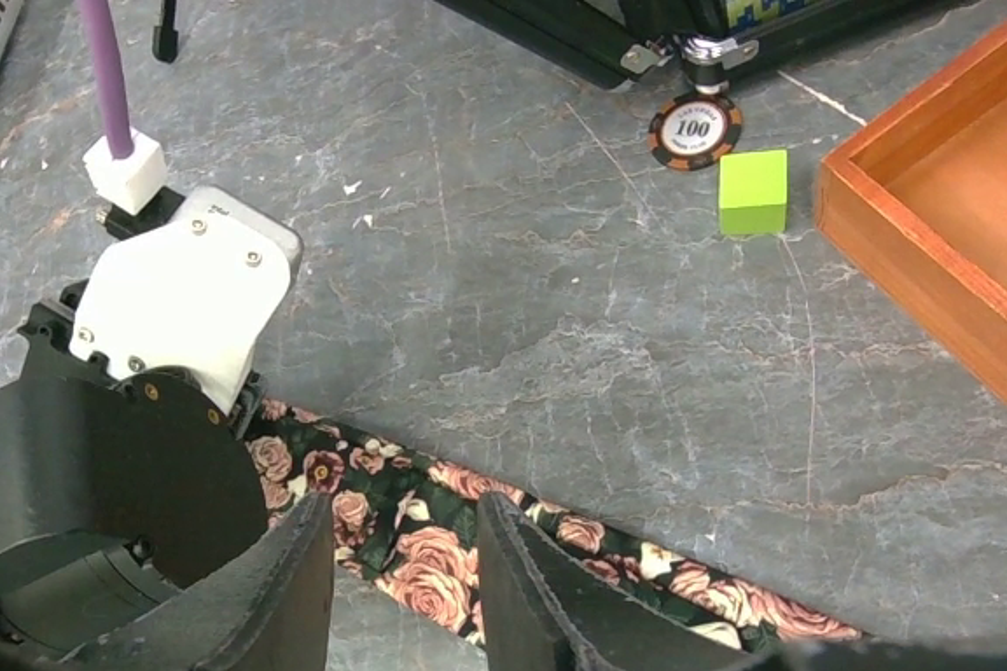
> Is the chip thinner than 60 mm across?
yes
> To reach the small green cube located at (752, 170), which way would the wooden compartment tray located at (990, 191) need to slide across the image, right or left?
left
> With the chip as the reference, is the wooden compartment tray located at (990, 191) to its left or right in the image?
right
